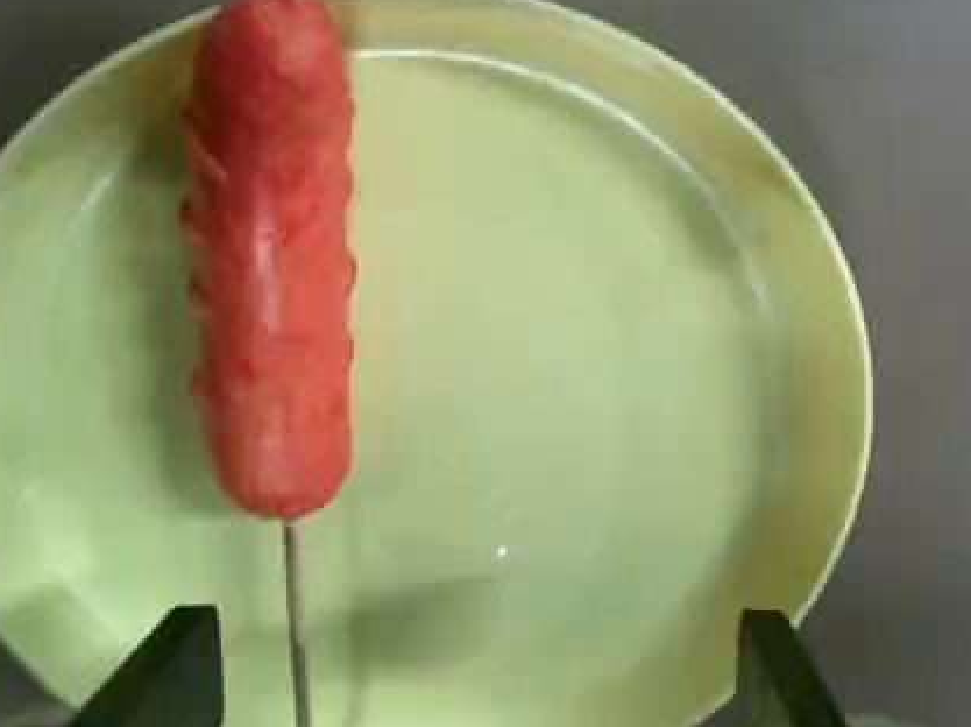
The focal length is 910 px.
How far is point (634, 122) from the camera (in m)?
0.171
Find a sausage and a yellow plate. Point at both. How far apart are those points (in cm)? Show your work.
Sausage: at (273, 250), depth ≈ 13.6 cm
Yellow plate: at (553, 462), depth ≈ 19.6 cm
Gap in the image plane ≈ 5.9 cm
Depth gap = 19.6 − 13.6 = 6.0 cm
Straight-line distance = √(gap in the image plane² + depth gap²) = √(5.9² + 6.0²) = 8.4 cm
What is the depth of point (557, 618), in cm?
20.8
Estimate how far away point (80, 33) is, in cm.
15.8
